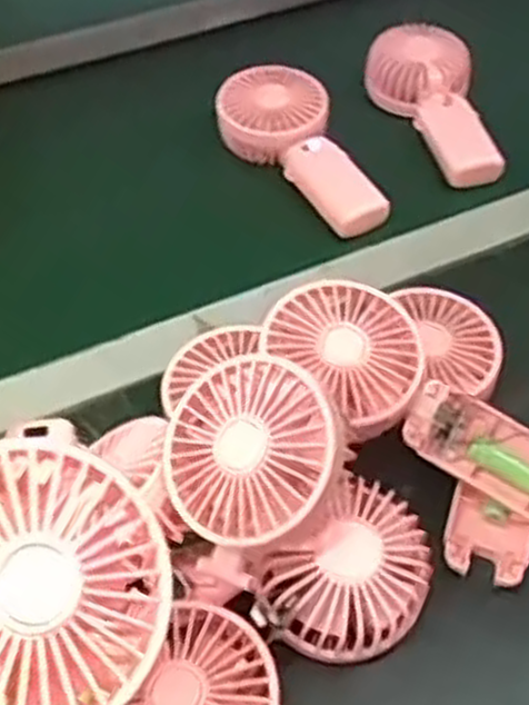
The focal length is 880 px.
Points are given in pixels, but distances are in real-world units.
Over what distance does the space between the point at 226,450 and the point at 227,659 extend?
97 mm

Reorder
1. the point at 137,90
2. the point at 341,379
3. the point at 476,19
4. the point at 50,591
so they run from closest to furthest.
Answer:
1. the point at 50,591
2. the point at 341,379
3. the point at 137,90
4. the point at 476,19

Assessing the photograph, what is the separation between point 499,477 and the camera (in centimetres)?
46.9

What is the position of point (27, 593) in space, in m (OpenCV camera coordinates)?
(-0.069, 0.070, 0.264)

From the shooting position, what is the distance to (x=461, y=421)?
470 millimetres

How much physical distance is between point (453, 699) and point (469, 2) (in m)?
0.73

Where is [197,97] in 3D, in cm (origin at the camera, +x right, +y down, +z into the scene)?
(-6.4, -24.5, 84.1)

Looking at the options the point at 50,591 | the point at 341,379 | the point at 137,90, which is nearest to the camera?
the point at 50,591

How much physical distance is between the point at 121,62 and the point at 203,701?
0.60 meters

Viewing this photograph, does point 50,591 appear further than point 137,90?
No

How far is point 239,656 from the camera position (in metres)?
0.42

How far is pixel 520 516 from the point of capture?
46.8 cm

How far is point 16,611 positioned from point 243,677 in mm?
175

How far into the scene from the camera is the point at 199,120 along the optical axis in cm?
84.8

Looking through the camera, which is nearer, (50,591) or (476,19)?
(50,591)

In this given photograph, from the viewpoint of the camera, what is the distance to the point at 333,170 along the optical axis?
66.2cm

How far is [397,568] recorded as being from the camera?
0.43m

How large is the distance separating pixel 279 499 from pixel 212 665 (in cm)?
8.4

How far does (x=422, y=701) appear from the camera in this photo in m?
0.44

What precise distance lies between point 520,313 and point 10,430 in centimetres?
34.8

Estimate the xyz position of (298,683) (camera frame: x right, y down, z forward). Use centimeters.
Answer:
(1.7, 16.3, 44.2)

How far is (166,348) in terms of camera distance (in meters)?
0.58
